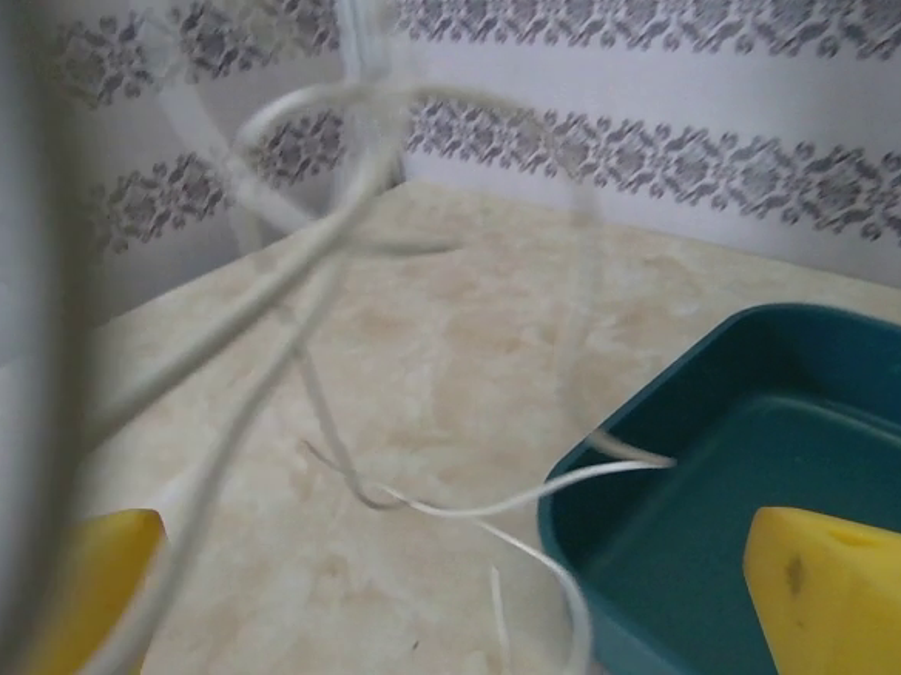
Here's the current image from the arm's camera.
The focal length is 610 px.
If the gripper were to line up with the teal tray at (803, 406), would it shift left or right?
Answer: right
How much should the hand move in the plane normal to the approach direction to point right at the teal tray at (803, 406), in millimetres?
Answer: right 211 millimeters, then down 138 millimeters
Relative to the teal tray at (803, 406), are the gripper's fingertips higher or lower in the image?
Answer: lower
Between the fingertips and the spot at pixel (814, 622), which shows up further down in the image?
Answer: the spot at pixel (814, 622)
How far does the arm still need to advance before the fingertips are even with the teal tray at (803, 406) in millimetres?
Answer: around 234 millimeters
